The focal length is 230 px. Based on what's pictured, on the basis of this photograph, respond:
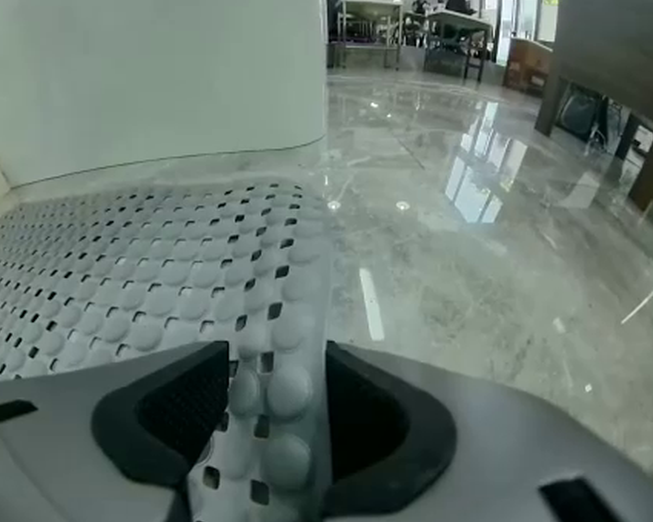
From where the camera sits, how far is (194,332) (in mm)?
115

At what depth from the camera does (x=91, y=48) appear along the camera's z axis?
0.158 m

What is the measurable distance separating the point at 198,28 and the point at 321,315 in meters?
0.396

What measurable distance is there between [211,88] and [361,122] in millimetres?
331

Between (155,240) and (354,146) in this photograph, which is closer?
(155,240)

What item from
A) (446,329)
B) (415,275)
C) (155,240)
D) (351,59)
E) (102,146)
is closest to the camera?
(155,240)

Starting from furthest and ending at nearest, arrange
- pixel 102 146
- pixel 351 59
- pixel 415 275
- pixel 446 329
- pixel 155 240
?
pixel 351 59
pixel 102 146
pixel 415 275
pixel 446 329
pixel 155 240

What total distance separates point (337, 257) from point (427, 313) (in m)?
0.079

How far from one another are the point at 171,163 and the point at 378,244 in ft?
1.190

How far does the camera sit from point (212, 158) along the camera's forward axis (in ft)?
1.076

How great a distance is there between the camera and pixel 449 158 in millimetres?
362

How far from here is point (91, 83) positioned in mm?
199

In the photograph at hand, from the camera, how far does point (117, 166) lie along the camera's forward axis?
320mm

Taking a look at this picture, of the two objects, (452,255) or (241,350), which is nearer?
(241,350)

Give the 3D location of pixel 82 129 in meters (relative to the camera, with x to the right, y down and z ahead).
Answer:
(-0.465, -0.250, 0.251)

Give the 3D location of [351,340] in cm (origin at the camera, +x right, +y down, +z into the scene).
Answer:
(1.7, 5.2, 15.4)

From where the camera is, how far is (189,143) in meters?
0.320

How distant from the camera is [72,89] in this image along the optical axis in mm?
192

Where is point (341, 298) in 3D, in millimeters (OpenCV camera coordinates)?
(10, 25, 157)

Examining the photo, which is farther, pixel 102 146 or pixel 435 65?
pixel 435 65

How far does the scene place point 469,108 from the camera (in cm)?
73.4

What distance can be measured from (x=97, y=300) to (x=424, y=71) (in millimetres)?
3611

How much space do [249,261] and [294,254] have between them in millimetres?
28
